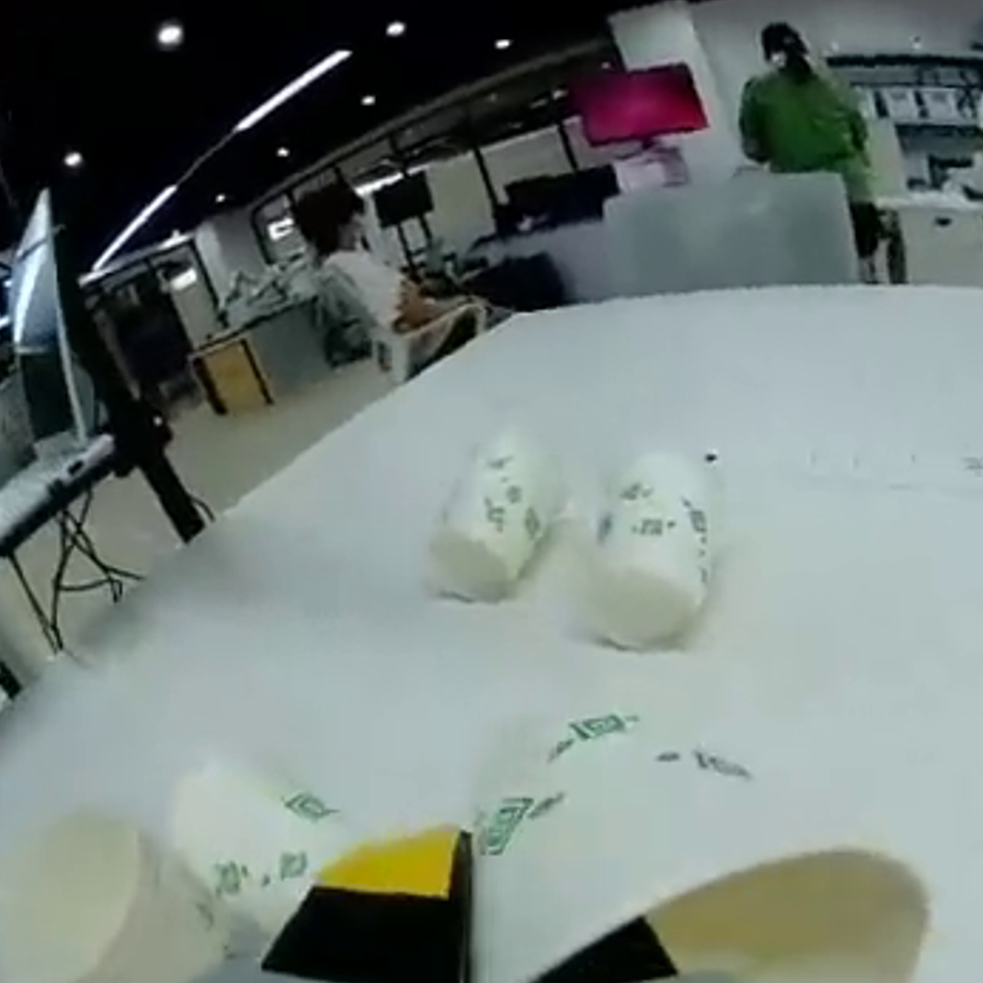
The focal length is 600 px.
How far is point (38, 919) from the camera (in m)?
0.126
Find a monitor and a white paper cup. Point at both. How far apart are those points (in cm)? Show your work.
Monitor: at (626, 106), depth ≈ 207.1 cm
White paper cup: at (507, 504), depth ≈ 34.5 cm
Offset in the image plane ≈ 200.7 cm
Depth offset = 207.1 - 34.5 = 172.6 cm
Straight-line distance = √(offset in the image plane² + depth offset²) = √(200.7² + 172.6²) = 264.7 cm
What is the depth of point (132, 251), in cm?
501.4
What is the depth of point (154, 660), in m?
0.427
